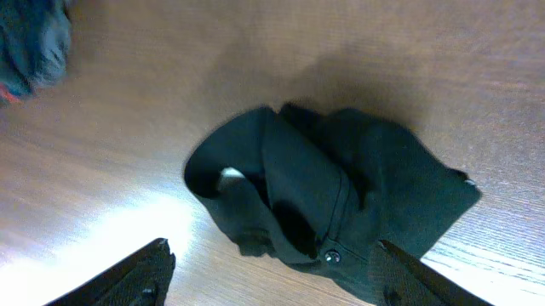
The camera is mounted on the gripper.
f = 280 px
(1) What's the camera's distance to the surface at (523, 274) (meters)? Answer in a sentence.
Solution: The surface at (523, 274) has a depth from the camera of 0.25 m.
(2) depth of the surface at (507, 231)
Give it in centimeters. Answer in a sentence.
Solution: The surface at (507, 231) lies at roughly 25 cm from the camera.
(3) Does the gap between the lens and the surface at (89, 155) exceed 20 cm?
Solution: yes
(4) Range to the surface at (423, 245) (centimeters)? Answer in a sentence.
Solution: Looking through the camera, the surface at (423, 245) is about 20 cm away.
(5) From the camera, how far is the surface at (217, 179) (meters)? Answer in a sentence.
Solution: The surface at (217, 179) lies at roughly 0.27 m from the camera.
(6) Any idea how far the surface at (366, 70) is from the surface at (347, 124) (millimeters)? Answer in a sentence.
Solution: The vector from the surface at (366, 70) to the surface at (347, 124) has a length of 88 mm.
